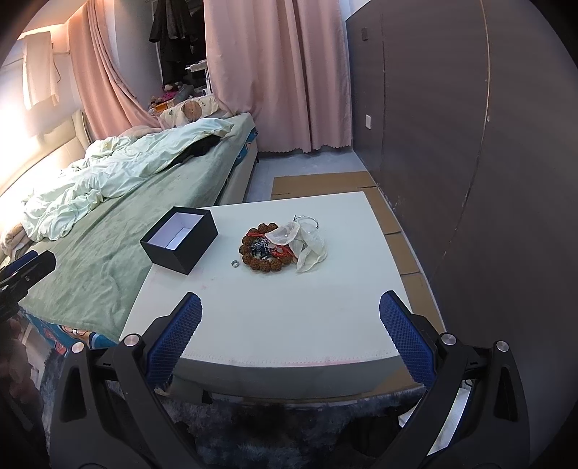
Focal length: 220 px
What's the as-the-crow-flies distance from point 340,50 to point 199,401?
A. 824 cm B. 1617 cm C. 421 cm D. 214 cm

D

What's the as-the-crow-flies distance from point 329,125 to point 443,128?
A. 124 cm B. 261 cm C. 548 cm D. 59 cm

A

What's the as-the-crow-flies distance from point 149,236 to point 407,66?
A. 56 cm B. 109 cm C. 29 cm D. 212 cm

B

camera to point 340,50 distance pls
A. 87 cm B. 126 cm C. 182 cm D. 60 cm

B

